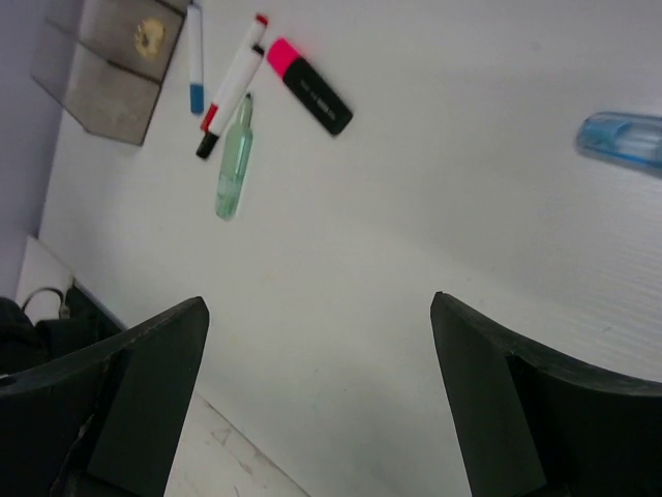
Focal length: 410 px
Prompt: What depth does the camera see the surface at (485, 299) at, in m? Answer in JSON.
Response: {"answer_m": 0.25}

Prompt: Please report the distance between the lens and the surface at (636, 46). (in m) Answer in JSON.
Response: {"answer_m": 0.21}

Prompt: What's the distance to the surface at (468, 300) from the camera position, in m? Answer in JSON.
Response: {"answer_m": 0.25}

Prompt: Distance, the surface at (522, 74) to the surface at (468, 300), in m? Answer in JSON.
Response: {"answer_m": 0.14}

Prompt: What distance is the surface at (25, 338) from the camera at, in m? Answer in JSON.
Response: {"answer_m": 0.43}

